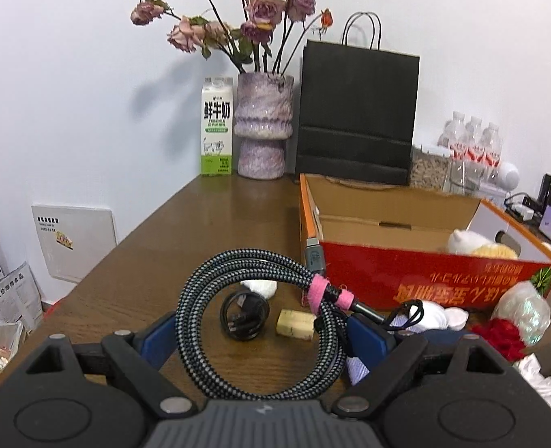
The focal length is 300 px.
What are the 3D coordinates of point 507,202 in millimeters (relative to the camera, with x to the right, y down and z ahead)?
(677, -75, 691)

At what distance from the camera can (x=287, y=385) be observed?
0.646ft

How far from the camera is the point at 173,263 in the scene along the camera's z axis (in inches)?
13.40

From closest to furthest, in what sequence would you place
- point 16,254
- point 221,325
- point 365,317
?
1. point 365,317
2. point 221,325
3. point 16,254

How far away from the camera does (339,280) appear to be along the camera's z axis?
0.263m

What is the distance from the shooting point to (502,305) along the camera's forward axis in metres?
0.230

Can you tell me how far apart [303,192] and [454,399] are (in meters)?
0.326

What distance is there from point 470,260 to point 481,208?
10.91 inches

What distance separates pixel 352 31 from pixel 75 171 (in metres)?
0.940

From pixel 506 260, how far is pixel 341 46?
54.3cm

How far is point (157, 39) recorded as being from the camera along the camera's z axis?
26.62 inches

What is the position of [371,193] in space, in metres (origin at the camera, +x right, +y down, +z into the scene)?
(0.152, -0.049, 0.464)

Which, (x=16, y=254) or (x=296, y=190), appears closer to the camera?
(x=296, y=190)

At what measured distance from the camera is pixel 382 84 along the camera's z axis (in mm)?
581

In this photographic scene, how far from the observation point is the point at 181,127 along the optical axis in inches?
30.40

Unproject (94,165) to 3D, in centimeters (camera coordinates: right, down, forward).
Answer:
(-57.8, -19.8, 83.7)

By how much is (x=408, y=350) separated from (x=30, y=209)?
4.388 feet

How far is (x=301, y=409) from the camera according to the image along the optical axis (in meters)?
0.056

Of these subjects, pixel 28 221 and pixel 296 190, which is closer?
pixel 296 190

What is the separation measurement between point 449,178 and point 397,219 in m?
0.292

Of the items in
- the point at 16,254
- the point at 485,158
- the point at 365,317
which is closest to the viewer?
the point at 365,317

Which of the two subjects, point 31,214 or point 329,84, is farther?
point 31,214

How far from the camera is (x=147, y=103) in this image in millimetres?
753
